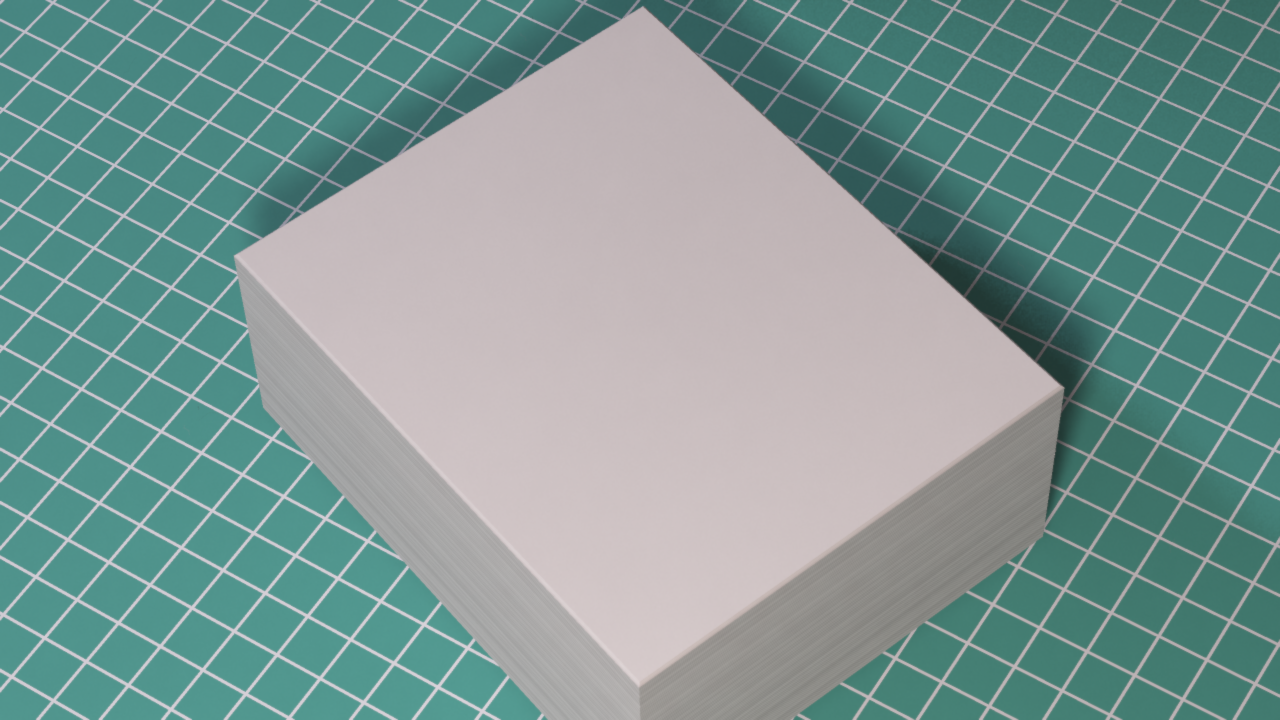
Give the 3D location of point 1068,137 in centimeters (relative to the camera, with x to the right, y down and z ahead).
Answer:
(12.1, -6.3, 92.4)

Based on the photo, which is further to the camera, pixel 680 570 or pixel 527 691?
pixel 527 691

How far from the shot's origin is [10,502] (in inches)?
33.75

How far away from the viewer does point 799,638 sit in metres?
0.784

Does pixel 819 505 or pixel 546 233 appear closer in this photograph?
pixel 819 505

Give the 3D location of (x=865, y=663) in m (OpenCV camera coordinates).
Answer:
(0.057, 0.076, 0.821)

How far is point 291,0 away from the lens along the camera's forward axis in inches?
37.85

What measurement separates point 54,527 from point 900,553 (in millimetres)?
225

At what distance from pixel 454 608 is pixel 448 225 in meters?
0.097

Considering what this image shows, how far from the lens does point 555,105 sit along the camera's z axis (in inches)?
33.32

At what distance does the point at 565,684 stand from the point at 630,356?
0.267 ft

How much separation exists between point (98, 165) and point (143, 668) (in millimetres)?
168

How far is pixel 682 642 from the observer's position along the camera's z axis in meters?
0.749

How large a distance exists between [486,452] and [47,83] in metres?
0.234

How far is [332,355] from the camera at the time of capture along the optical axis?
800 mm

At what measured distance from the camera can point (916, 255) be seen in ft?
2.673

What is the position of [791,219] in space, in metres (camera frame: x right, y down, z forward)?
(0.038, -0.035, 0.822)

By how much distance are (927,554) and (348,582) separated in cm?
15.1

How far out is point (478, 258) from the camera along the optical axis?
0.817 metres

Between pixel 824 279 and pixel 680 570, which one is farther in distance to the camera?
pixel 824 279

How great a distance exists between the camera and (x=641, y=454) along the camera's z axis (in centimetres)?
78.0
